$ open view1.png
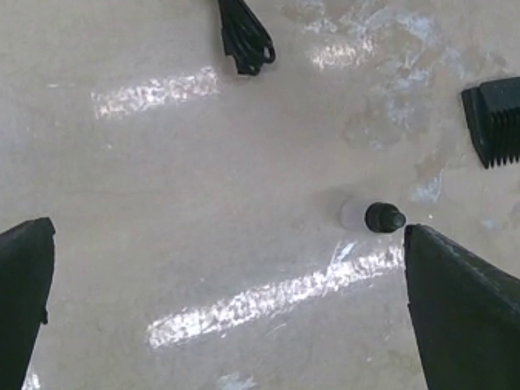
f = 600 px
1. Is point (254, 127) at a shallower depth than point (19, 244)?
no
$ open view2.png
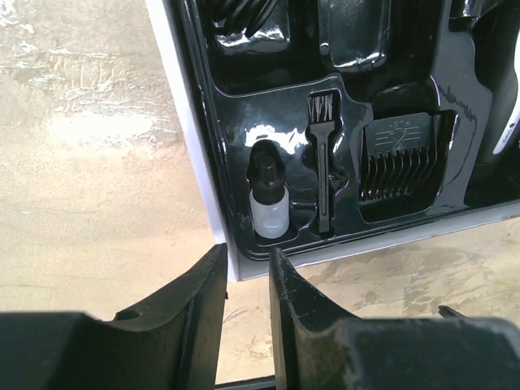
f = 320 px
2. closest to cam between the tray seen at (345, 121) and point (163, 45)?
point (163, 45)
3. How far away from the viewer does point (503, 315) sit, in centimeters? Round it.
about 39 cm
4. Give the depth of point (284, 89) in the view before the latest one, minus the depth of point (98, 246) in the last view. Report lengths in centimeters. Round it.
12 cm
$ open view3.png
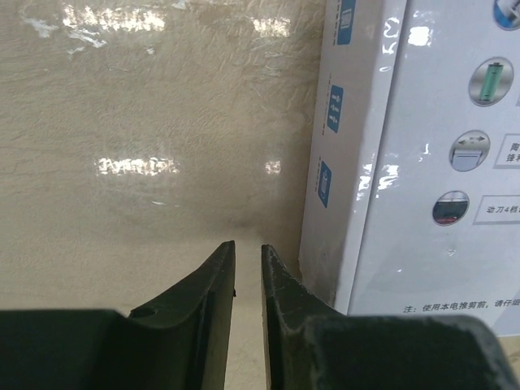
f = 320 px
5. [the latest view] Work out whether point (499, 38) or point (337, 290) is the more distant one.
point (337, 290)
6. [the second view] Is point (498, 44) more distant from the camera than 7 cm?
yes
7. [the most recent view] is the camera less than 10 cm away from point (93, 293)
no
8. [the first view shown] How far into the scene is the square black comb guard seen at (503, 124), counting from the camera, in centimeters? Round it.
about 37 cm
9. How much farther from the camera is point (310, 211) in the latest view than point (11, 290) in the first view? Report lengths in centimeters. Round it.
3 cm
